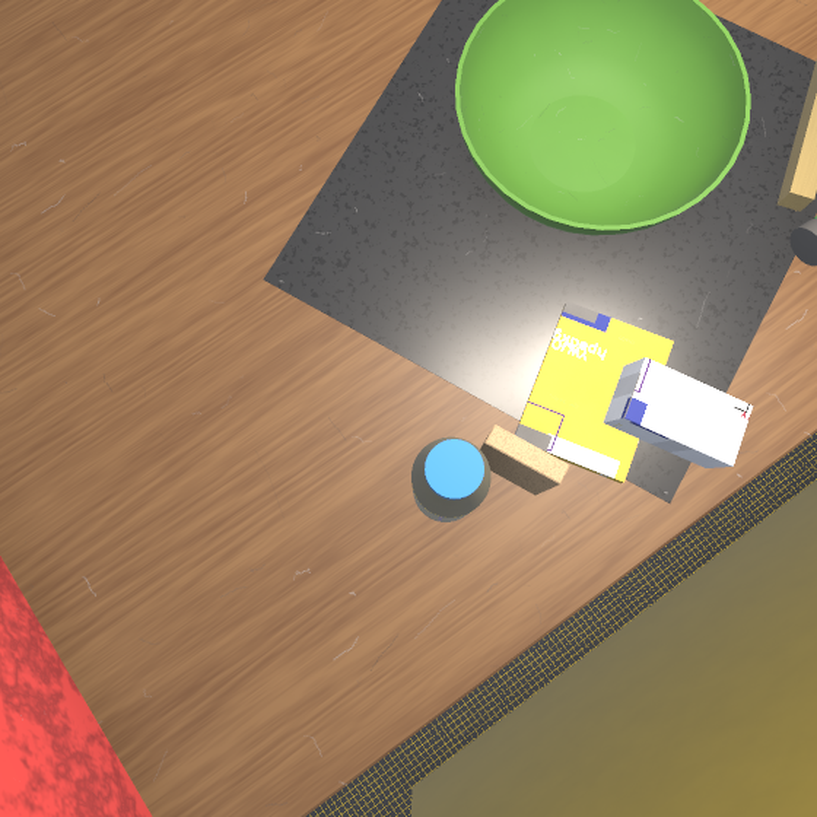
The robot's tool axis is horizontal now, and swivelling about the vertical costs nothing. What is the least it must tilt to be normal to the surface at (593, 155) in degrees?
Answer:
90 degrees
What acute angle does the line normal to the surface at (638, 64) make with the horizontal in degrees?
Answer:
48 degrees
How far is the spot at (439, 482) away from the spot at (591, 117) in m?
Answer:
0.339 m
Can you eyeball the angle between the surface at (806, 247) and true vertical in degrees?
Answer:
0 degrees
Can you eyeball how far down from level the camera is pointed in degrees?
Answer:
79 degrees
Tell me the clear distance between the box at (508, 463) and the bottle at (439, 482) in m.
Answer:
0.005 m
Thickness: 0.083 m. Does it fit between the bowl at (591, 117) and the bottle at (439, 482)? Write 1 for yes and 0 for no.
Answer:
1
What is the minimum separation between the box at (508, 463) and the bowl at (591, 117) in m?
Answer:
0.144 m
